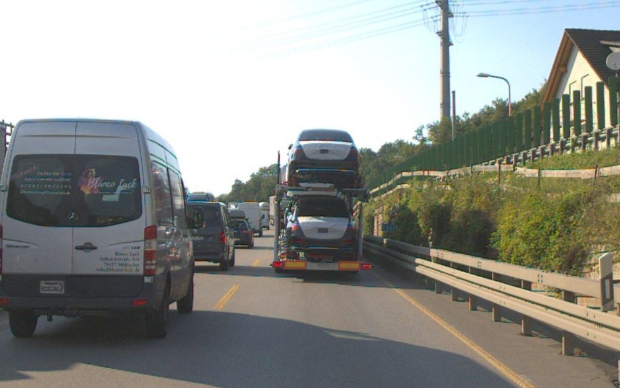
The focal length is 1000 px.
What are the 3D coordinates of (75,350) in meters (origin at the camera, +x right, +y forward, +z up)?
(-2.76, 11.79, -1.76)

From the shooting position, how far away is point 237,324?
1473 centimetres

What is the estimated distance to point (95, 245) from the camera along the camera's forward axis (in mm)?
11174

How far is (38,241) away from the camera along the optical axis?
11.1 m

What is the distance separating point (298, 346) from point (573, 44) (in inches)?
1924

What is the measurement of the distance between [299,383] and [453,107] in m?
66.5

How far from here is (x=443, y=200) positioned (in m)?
29.3

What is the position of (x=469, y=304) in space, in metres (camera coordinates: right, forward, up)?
(3.05, 18.96, -2.01)

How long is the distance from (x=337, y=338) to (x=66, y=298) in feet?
12.4

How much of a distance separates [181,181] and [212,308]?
2.98m

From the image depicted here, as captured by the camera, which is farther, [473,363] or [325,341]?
[325,341]

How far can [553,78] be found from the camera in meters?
62.0

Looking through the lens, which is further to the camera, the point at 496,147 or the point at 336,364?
the point at 496,147

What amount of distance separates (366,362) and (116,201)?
129 inches

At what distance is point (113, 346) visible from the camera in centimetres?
1204

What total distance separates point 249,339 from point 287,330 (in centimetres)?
120

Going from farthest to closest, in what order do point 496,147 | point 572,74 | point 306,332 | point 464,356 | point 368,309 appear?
1. point 572,74
2. point 496,147
3. point 368,309
4. point 306,332
5. point 464,356

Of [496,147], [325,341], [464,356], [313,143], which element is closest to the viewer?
[464,356]

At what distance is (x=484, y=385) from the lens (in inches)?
374

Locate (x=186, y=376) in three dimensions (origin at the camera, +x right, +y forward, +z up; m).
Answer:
(-1.22, 9.83, -1.71)

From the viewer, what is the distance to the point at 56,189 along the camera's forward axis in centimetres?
1111

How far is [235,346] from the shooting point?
12.2 meters

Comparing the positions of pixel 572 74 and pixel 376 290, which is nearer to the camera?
pixel 376 290
